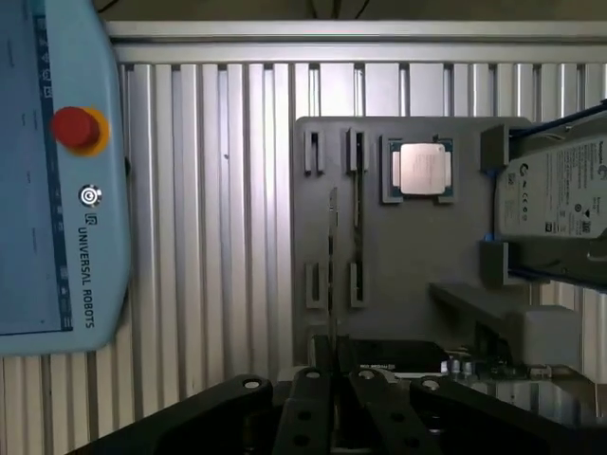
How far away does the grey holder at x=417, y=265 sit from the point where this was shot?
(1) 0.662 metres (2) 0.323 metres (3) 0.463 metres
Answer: 2
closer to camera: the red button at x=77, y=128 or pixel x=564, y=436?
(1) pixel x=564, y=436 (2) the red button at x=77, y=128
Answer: 1
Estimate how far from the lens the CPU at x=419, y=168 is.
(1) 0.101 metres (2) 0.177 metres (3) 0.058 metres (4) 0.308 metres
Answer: 4
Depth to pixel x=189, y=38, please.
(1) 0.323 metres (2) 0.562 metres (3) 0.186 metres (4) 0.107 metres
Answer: 1
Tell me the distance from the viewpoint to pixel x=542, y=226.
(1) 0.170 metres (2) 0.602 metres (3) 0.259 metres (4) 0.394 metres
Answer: 3
